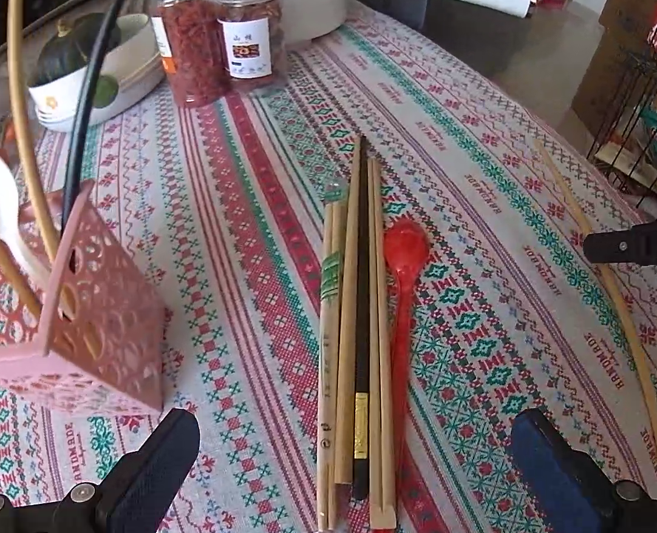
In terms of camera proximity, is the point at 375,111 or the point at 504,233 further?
the point at 375,111

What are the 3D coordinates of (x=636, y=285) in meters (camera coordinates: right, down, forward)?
(0.218, 0.007, 0.199)

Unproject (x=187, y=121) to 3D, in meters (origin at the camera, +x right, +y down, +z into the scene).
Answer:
(-0.131, -0.136, 0.311)

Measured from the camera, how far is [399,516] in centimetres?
14.3

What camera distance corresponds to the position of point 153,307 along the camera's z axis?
0.193m

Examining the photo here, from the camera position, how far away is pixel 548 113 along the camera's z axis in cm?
89.9

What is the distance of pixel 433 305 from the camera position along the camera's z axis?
20.4 centimetres

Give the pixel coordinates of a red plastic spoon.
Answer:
(402,285)

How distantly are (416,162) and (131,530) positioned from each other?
275 millimetres

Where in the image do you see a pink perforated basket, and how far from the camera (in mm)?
[82,333], 119 mm

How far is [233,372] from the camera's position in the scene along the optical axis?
187mm

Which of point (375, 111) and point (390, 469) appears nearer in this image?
point (390, 469)

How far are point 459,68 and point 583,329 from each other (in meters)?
0.313

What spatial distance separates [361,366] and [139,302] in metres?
0.120

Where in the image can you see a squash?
(82, 60)

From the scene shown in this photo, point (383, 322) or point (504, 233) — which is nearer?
point (383, 322)

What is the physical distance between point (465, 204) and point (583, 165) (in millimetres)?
143

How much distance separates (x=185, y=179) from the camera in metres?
0.268

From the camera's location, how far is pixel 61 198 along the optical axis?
5.09 inches

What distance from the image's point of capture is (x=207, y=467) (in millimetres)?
160
